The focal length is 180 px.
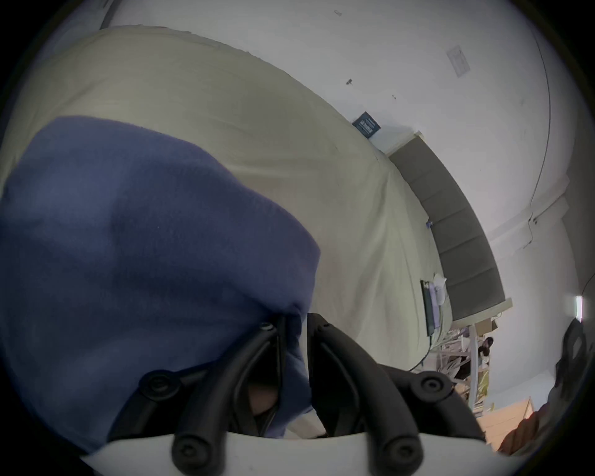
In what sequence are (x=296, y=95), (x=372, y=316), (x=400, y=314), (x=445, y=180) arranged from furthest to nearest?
(x=445, y=180), (x=296, y=95), (x=400, y=314), (x=372, y=316)

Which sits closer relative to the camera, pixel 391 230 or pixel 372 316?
pixel 372 316

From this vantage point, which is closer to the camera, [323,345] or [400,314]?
[323,345]

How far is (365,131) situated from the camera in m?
1.009

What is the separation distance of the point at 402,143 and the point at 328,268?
4.292 ft

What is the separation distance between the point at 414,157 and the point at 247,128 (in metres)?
1.161

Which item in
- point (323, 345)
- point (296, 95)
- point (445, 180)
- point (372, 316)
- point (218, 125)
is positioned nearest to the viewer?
point (323, 345)

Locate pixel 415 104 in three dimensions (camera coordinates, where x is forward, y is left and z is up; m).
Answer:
(0.774, -0.792, 0.905)

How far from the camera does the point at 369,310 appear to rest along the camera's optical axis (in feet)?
0.698

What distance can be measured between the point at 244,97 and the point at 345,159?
24.6cm

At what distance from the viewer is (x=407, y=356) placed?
0.245 meters

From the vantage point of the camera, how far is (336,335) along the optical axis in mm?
73

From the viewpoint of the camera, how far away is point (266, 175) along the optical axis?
17.8 cm

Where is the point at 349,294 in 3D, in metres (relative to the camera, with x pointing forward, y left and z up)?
(0.196, -0.061, -0.066)

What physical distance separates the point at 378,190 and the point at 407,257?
0.622 ft

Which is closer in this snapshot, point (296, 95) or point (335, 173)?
point (335, 173)

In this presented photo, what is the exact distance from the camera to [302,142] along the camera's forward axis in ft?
0.871

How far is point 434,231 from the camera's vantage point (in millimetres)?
724

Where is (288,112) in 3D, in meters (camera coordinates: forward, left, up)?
(0.298, 0.018, 0.254)

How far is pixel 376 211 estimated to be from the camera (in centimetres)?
35.0

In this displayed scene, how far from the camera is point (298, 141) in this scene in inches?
10.20

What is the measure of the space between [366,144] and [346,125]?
145mm

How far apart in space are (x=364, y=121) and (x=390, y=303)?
1160 mm
